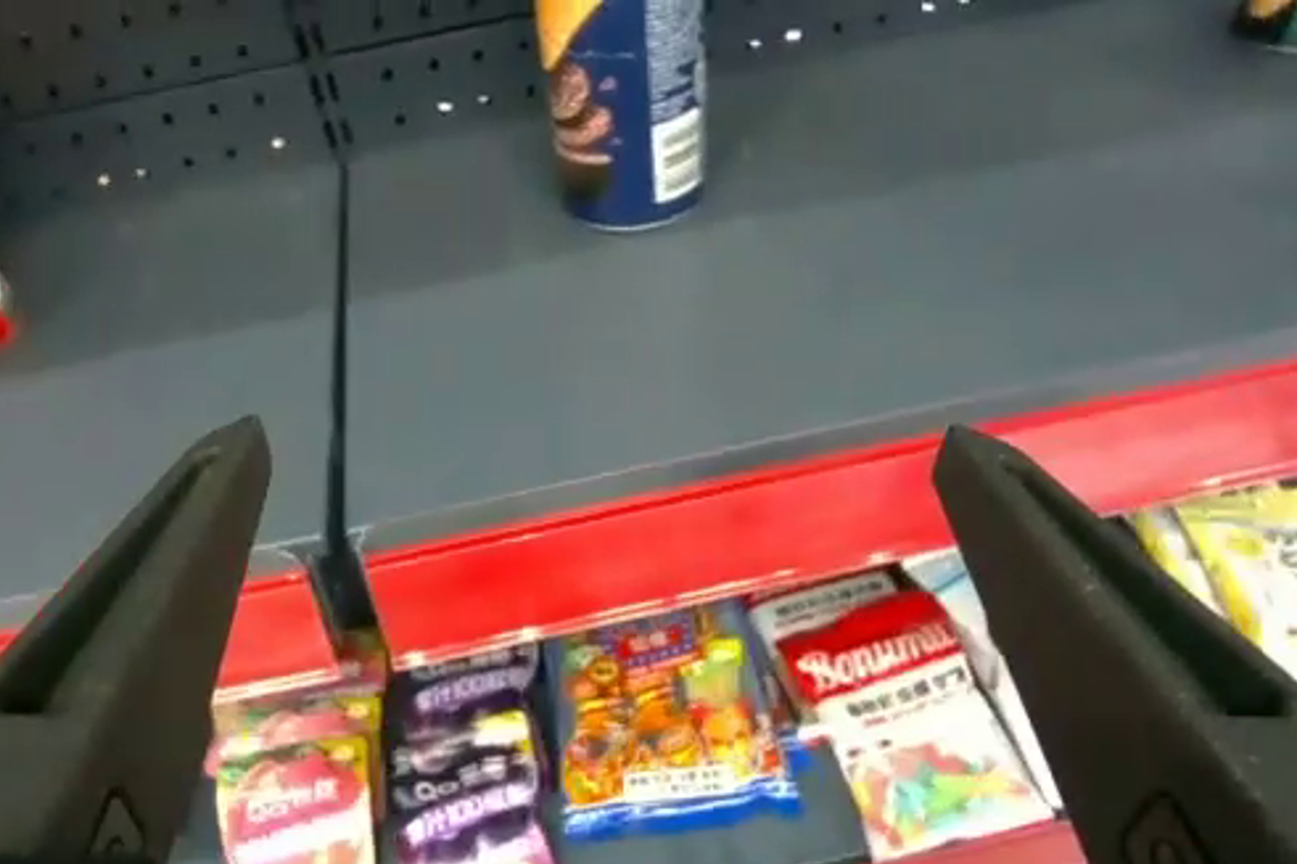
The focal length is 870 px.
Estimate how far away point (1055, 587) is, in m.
0.104
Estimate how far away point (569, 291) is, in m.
0.352
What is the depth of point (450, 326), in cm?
34.9
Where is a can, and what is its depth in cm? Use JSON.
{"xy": [616, 43], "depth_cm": 32.4}
